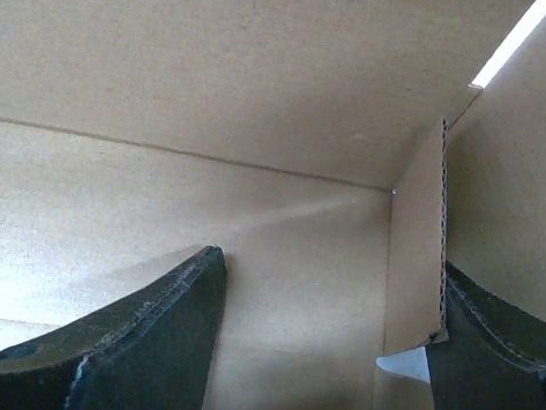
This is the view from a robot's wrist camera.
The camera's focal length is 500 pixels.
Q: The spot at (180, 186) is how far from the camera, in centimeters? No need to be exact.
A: Close to 16 centimeters.
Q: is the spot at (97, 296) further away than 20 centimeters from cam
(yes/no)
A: No
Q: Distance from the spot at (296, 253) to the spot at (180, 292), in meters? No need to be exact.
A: Somewhere around 0.05 meters.
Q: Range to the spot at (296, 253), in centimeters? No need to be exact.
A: 16 centimeters from the camera.
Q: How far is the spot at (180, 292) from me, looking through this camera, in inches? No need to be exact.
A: Somewhere near 4 inches.
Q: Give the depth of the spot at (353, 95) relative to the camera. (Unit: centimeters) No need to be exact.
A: About 12 centimeters from the camera.
